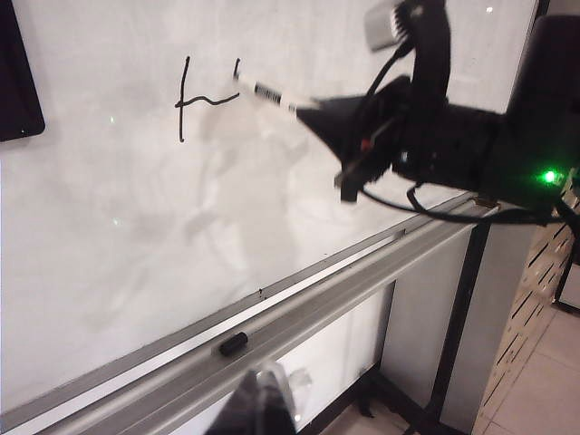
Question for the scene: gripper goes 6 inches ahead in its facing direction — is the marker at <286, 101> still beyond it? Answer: Yep.
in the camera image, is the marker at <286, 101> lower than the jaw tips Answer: Nope.
